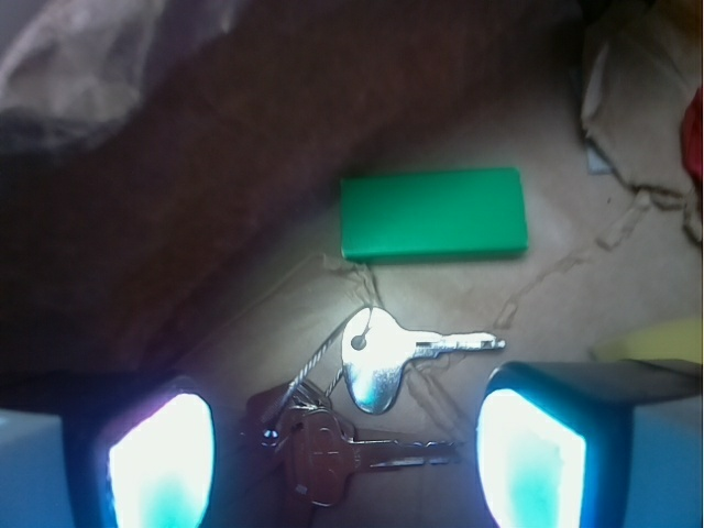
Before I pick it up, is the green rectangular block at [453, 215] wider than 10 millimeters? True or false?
True

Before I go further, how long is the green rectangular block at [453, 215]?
It's 59 millimeters long.

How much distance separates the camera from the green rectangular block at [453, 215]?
Maybe 119 millimeters.

